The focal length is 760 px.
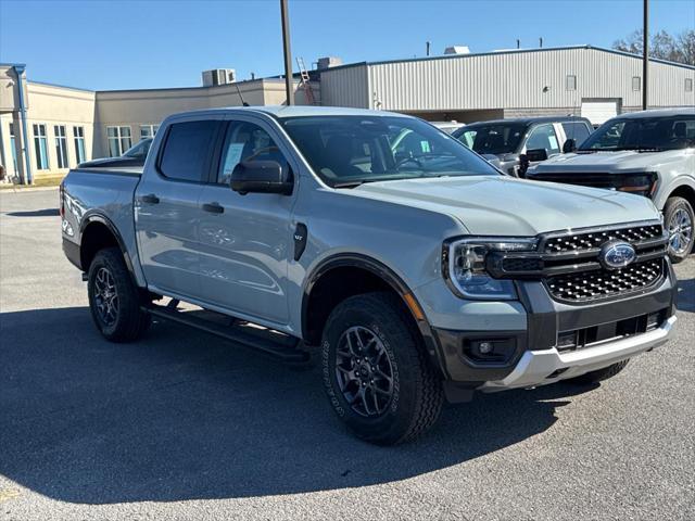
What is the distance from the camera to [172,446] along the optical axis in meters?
4.48

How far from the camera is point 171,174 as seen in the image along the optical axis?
20.3 ft

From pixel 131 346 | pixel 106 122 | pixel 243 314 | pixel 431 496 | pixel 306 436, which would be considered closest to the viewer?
pixel 431 496

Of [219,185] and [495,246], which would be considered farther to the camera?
[219,185]

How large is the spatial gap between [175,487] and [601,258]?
8.29 feet

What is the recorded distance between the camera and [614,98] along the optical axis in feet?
136

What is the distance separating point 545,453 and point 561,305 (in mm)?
914

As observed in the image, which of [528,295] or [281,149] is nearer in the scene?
[528,295]

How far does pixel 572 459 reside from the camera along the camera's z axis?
4133mm

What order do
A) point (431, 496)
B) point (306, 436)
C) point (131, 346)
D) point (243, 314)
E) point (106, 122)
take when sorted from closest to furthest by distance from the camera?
point (431, 496)
point (306, 436)
point (243, 314)
point (131, 346)
point (106, 122)

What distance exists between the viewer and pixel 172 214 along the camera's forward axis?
5949 mm

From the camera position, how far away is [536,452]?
14.0ft

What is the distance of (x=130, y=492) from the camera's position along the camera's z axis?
12.8ft

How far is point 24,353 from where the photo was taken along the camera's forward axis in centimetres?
671

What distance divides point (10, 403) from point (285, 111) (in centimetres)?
283

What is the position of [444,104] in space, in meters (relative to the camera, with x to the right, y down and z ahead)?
(4.79, -7.68, 37.59)

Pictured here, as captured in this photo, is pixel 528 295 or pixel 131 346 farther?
pixel 131 346

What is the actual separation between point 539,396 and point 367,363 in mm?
1459

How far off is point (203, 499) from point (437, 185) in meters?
2.36

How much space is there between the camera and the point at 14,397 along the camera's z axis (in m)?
5.47

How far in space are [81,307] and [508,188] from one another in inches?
225

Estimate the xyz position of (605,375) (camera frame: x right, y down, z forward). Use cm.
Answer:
(176, 78, 520)

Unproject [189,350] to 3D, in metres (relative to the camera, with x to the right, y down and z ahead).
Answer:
(-1.39, 0.79, 6.70)
